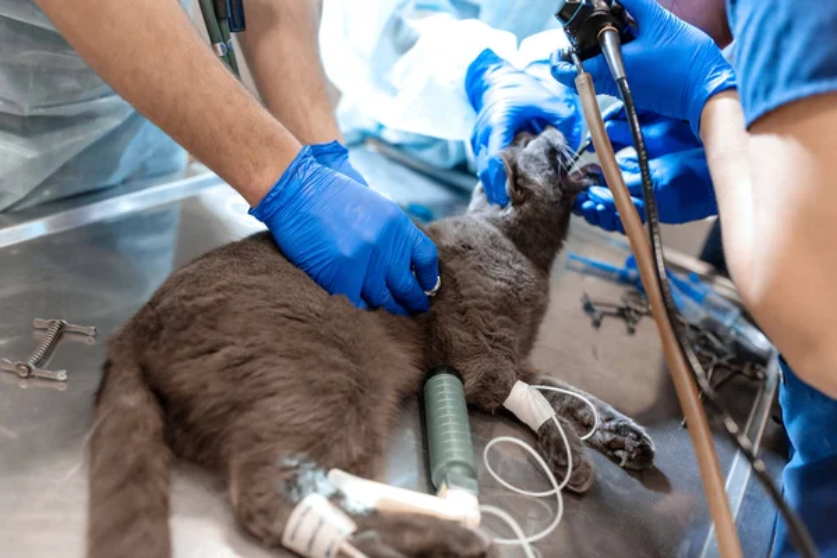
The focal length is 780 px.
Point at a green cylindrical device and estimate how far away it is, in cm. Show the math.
Position in the image: (449, 431)
Edges: (440, 367), (458, 488)
Size in pixels = √((458 - 440)² + (488 - 367)²) = 122 px
True size ≈ 8.9 cm
Depth = focal length · true size / size in pixels = 780 · 8.9 / 122 = 56.9 cm
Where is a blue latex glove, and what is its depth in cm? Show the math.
Position in the image: (349, 237)
Edges: (275, 184), (428, 302)
Size in pixels = √((428 - 275)² + (302 - 184)²) = 193 px
True size ≈ 15.7 cm
Depth = focal length · true size / size in pixels = 780 · 15.7 / 193 = 63.5 cm
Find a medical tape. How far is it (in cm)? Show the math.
Position in the image: (529, 405)
Edges: (512, 389), (546, 420)
Size in pixels = √((546 - 512)² + (420 - 389)²) = 46 px
True size ≈ 3.7 cm
Depth = focal length · true size / size in pixels = 780 · 3.7 / 46 = 62.7 cm
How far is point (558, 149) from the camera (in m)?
0.818
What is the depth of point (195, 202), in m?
0.841
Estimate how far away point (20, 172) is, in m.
0.726
